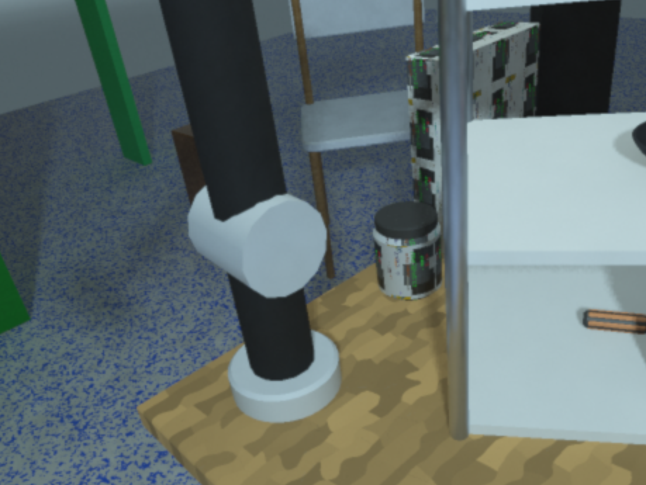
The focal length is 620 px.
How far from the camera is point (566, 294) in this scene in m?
0.683

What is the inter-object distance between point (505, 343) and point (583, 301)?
11.5 centimetres

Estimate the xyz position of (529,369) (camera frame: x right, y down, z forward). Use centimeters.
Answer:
(20.1, 12.3, 58.5)

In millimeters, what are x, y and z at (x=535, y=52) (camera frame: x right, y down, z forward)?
(279, -248, 813)

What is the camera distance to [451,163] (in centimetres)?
41.1

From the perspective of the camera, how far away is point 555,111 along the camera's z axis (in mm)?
2066

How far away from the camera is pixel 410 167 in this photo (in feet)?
8.872

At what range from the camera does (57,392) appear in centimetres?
165.7

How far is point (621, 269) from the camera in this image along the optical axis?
712 mm

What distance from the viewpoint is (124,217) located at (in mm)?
2624

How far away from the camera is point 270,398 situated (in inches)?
22.30

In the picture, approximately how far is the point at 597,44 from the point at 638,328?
71.60 inches

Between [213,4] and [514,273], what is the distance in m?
0.476
